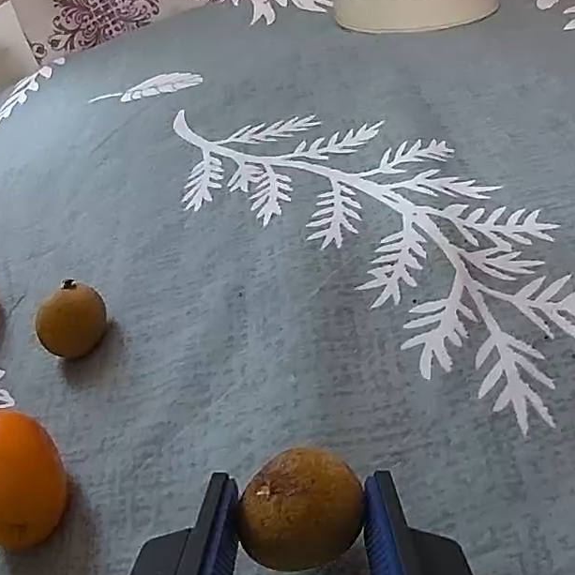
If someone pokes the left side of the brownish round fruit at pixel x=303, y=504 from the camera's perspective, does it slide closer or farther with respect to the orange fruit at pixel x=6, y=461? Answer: farther
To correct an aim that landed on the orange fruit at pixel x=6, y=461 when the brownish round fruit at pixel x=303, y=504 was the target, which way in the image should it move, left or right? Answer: right
